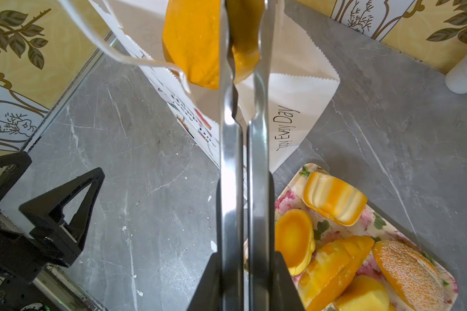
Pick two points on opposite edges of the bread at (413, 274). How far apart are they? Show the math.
Physical size ≈ 6.4 cm
Endpoints: (394, 289), (430, 262)
Size in pixels = √((430 - 394)² + (289 - 262)²) = 45 px
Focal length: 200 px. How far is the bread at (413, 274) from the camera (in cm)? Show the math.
Depth = focal length · physical size / size in pixels = 200 · 6.4 / 45 = 28.4 cm
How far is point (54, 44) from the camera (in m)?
0.451
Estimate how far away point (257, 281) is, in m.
0.067
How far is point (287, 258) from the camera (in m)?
0.299
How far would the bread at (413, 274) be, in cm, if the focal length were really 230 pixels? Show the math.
Depth = focal length · physical size / size in pixels = 230 · 6.4 / 45 = 32.7 cm
